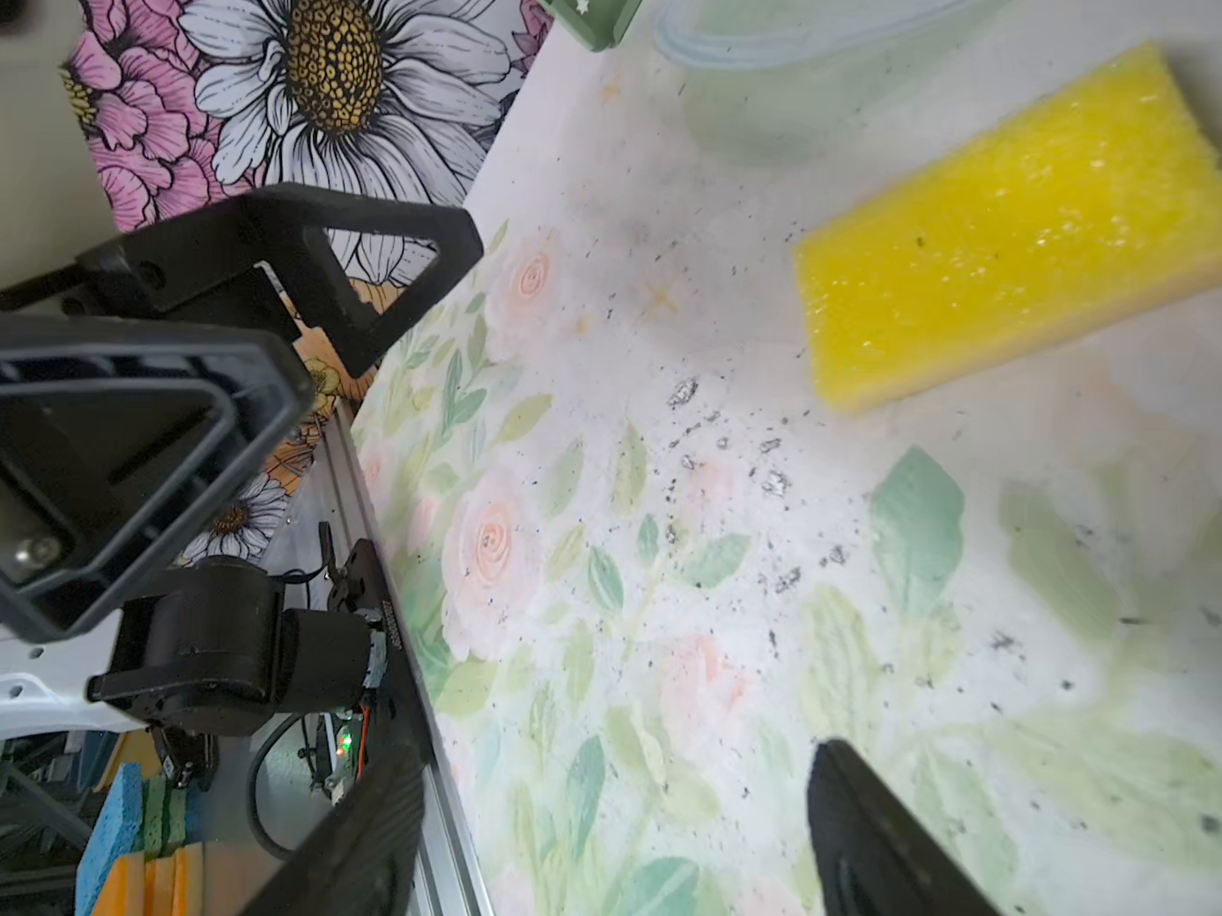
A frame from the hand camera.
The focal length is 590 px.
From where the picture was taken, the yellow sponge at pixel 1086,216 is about 17.3 cm away.
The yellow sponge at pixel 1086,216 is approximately 7.1 cm in width.
